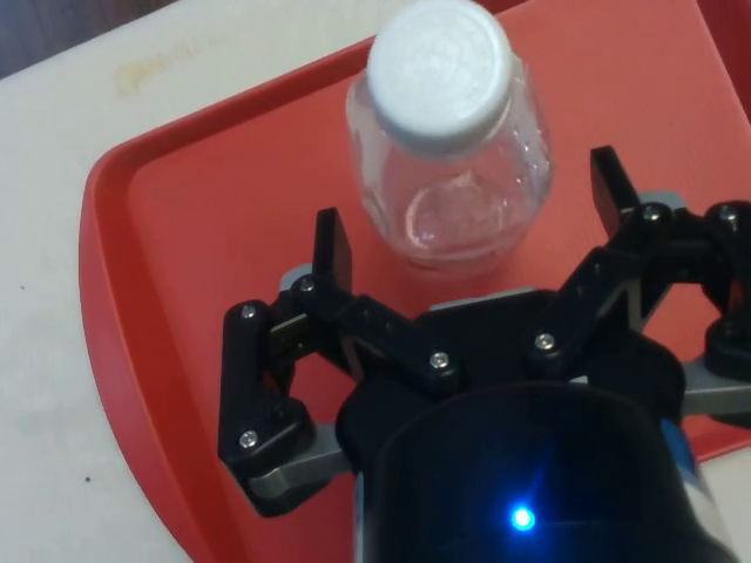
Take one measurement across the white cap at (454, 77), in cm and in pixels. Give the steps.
Actual size ~ 3.1 cm
Endpoints: (366, 77), (511, 77)
Size in pixels = 511 - 366 = 145 px
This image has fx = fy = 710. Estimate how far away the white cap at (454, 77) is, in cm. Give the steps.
Depth = focal length * actual size / size in pixels = 710 * 3.1 / 145 = 15.2 cm
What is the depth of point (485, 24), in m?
0.152
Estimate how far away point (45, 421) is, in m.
0.409
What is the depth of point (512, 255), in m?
0.377
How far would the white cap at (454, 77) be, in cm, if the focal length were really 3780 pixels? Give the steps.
Depth = focal length * actual size / size in pixels = 3780 * 3.1 / 145 = 80.8 cm
